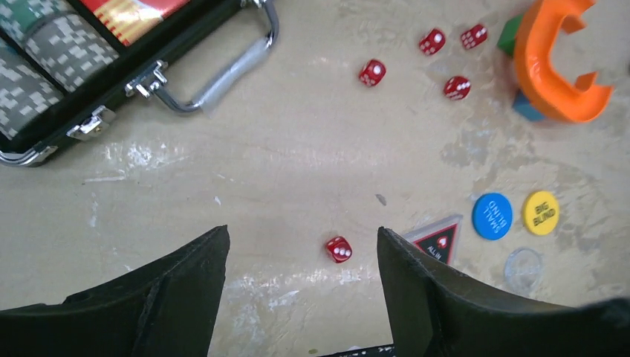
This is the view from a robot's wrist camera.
How far do I need to slide sideways to line up with the red die near (337, 247)?
1: left 1 in
2: right 1 in
2: right 1 in

left or right for the case handle near (147, 85)
1: left
2: right
1: left

Tell me whether the jaws would still fall short of the case handle near (147, 85) once pushed 8 in along their axis.
1: Yes
2: No
2: No

